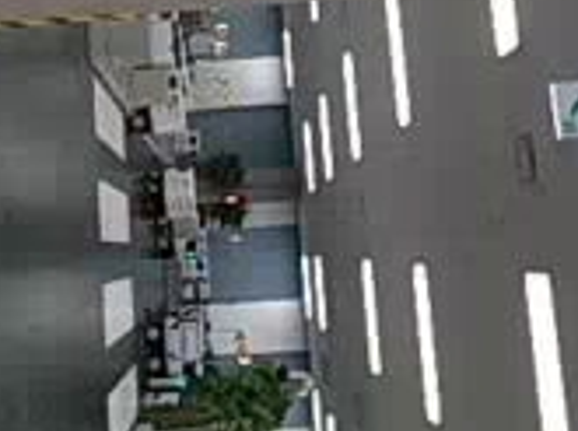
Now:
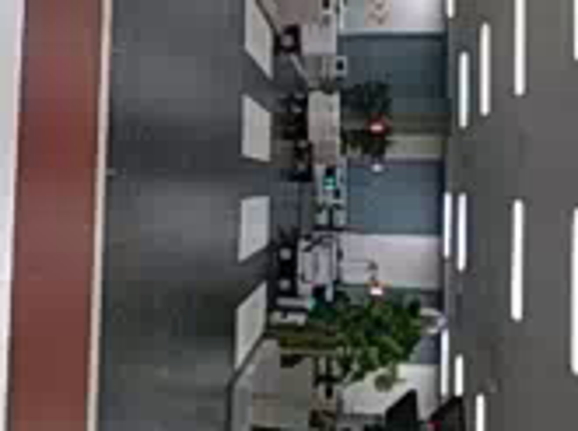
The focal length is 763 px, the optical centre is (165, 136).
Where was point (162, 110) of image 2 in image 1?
[14, 205]
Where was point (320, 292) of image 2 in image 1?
[190, 368]
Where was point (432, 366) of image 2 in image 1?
[305, 429]
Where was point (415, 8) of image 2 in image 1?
[258, 82]
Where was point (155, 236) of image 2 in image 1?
[15, 334]
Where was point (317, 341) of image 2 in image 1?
[191, 419]
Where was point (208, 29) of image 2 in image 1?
[57, 119]
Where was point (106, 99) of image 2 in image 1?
out of view
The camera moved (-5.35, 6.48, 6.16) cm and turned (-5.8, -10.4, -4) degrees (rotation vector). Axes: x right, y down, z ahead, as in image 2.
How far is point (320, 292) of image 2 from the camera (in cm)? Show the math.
In image 1: (190, 368)
Lens distortion: small
Corrected for the turn = (190, 368) rotated by (5.8, 10.4, 4) degrees = (315, 296)
Disparity in x = 315 - 320 = -5 px, too small to triangulate
Estimated depth ~ 950.2 cm
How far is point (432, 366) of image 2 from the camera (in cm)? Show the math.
In image 1: (305, 429)
Lens distortion: small
Corrected for the turn = (305, 429) rotated by (5.8, 10.4, 4) degrees = (428, 369)
Disparity in x = 428 - 432 = -4 px, too small to triangulate
Estimated depth ~ 1152.4 cm
